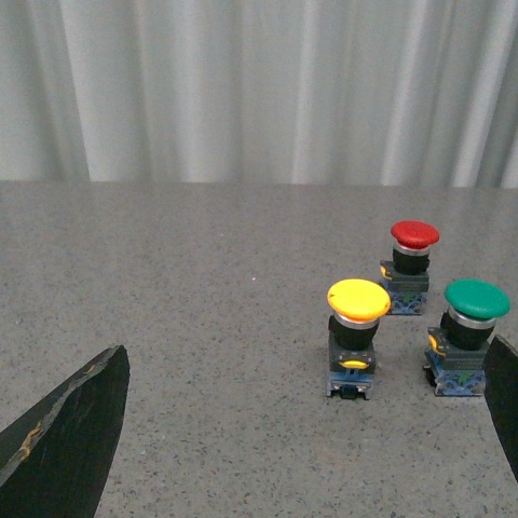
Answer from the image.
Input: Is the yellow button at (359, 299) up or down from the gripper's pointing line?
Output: down
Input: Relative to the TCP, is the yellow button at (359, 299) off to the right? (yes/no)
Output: Yes.
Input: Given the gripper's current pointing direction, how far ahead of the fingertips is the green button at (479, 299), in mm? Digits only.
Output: 142
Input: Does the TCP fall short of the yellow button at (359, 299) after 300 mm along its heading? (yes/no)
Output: No.
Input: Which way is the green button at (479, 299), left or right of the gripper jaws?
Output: right
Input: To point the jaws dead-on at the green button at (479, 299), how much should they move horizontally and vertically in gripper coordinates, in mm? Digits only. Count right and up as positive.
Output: [128, -82]
